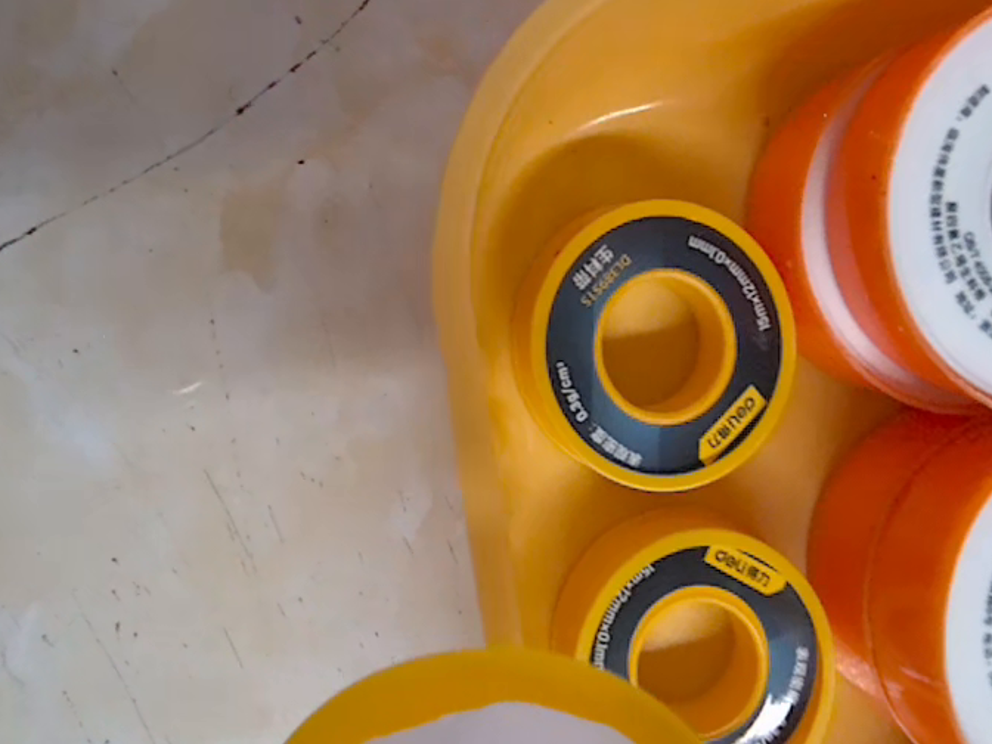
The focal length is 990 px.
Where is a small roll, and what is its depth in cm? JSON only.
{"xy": [654, 309], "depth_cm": 20.4}
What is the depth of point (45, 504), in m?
0.20
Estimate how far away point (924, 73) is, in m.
0.17
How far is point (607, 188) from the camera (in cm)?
20.6
